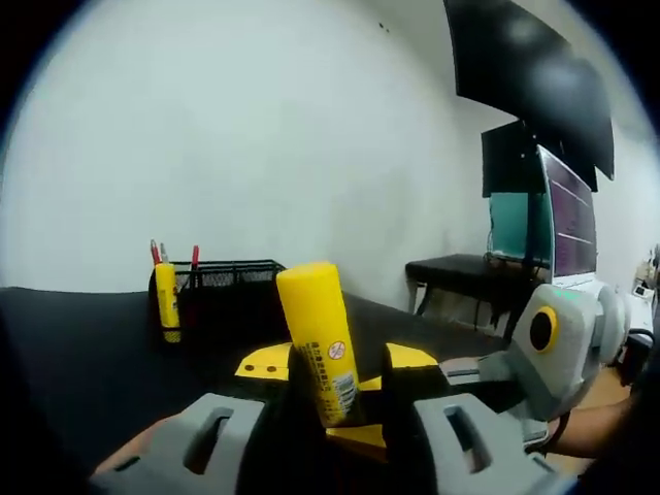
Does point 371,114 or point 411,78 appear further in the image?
point 411,78

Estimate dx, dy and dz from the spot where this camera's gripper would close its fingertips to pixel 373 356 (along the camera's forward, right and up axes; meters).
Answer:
(0.146, 0.057, -0.098)

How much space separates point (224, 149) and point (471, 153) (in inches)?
89.46

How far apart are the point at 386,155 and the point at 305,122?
0.431 metres

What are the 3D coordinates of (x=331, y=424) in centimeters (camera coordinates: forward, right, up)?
(9.5, -0.2, -10.1)

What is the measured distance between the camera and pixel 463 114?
65.03 inches

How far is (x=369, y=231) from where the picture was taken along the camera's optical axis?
89.0cm

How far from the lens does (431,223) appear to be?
1.252 metres

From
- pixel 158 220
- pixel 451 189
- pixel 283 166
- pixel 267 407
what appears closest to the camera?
pixel 267 407

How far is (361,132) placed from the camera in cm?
79.5

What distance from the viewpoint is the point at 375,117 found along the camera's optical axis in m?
0.842

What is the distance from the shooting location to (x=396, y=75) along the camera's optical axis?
0.919 meters

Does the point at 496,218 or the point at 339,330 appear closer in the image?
the point at 339,330

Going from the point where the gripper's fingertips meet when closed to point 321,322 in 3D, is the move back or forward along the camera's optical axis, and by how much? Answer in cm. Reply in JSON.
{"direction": "back", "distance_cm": 3.3}

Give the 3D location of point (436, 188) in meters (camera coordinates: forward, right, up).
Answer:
(1.266, 0.663, 0.389)

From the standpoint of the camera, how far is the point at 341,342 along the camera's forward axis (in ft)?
0.313

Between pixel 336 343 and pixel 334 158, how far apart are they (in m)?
0.730

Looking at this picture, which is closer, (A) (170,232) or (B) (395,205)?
(A) (170,232)

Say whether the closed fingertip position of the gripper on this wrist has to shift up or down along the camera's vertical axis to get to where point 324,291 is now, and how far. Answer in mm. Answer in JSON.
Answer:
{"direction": "up", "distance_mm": 32}

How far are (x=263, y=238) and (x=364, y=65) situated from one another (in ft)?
3.034

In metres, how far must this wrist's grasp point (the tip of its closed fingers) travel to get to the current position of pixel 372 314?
0.325

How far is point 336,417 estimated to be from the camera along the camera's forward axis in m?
0.095

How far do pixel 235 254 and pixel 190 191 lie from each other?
21.0 cm

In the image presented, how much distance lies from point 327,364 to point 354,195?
763 millimetres

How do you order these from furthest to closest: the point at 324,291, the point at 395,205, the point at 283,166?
the point at 395,205 → the point at 283,166 → the point at 324,291

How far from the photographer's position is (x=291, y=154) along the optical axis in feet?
2.026

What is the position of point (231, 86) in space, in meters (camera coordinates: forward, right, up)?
(0.444, -0.294, 0.465)
